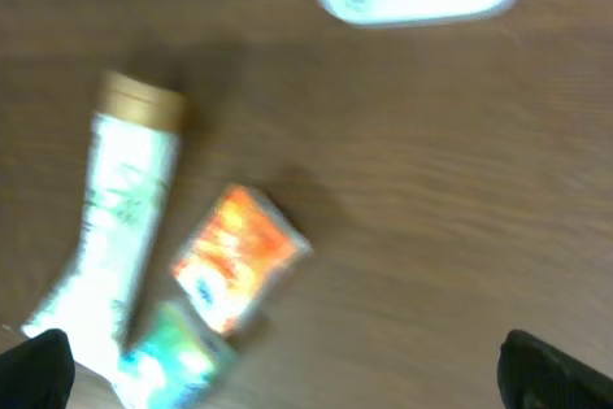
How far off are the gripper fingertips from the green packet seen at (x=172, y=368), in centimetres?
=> approximately 17.9 centimetres
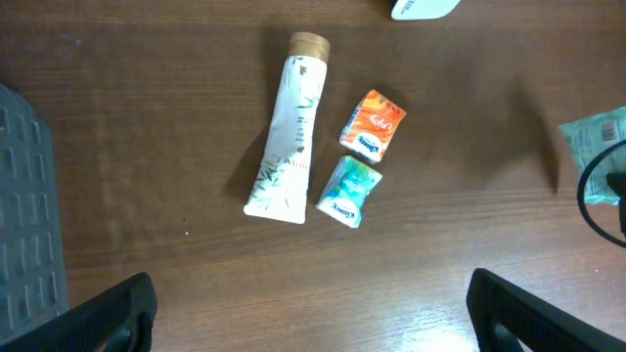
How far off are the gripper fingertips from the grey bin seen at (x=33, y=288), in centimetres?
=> approximately 29.4 centimetres
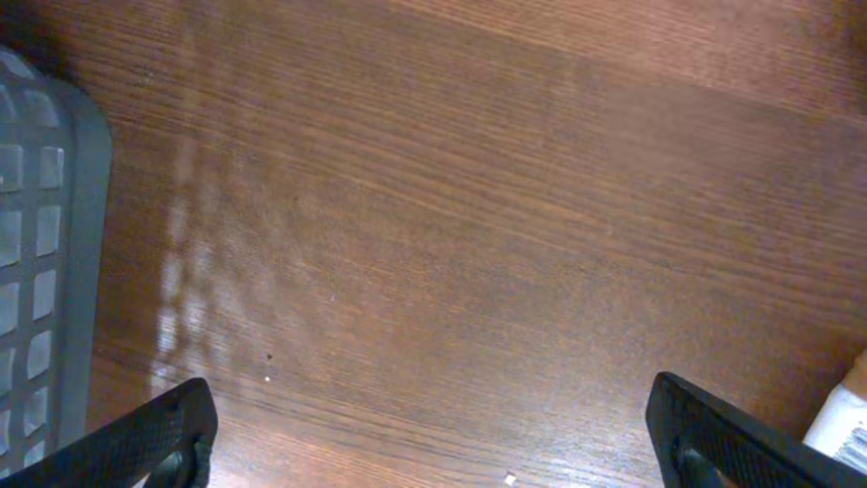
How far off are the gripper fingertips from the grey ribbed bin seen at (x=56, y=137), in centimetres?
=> approximately 25.1 centimetres
